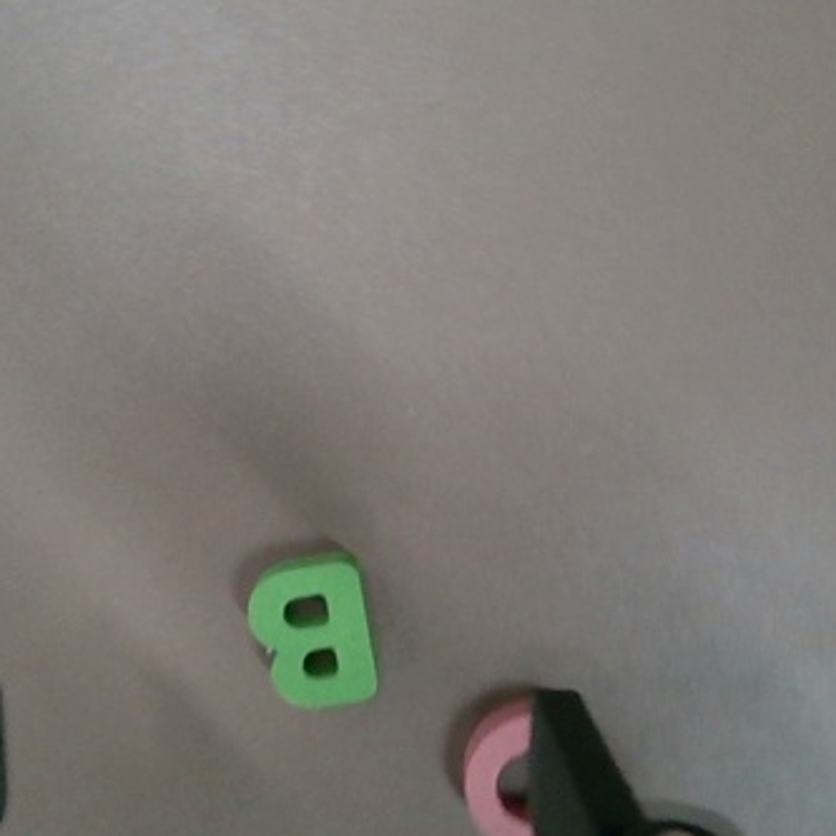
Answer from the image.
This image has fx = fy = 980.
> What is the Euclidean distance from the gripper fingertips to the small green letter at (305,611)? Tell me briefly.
The small green letter at (305,611) sits 5.1cm from the gripper's fingertips.
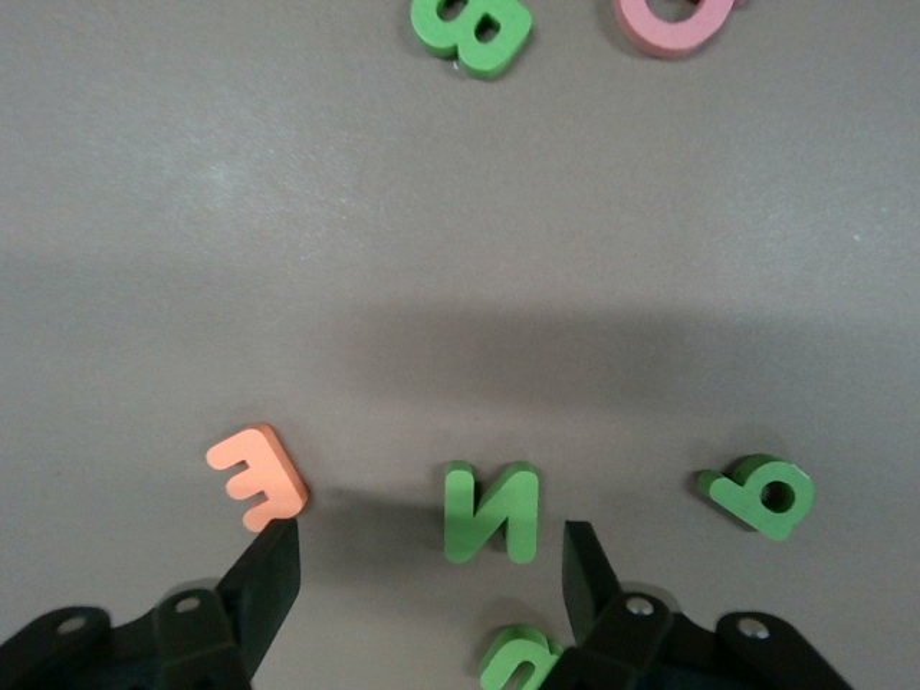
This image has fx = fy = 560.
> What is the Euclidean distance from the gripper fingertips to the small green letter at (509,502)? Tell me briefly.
The small green letter at (509,502) sits 3.2cm from the gripper's fingertips.
